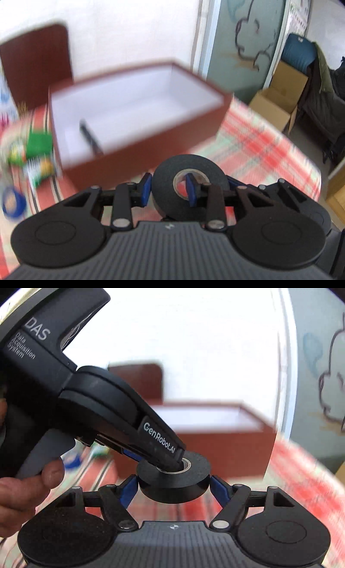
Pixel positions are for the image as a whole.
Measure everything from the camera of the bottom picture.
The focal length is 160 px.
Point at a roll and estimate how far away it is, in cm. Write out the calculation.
Location: (174, 482)
Endpoints: (139, 486), (210, 471)
Size in the image = sqrt((210 - 139)**2 + (486 - 471)**2) = 73 px
Physical size ~ 5.7 cm
Distance from the camera = focal length * physical size / size in the image = 160 * 5.7 / 73 = 12.5 cm
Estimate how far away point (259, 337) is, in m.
0.501
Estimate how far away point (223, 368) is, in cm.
56.3
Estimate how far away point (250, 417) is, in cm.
34.9
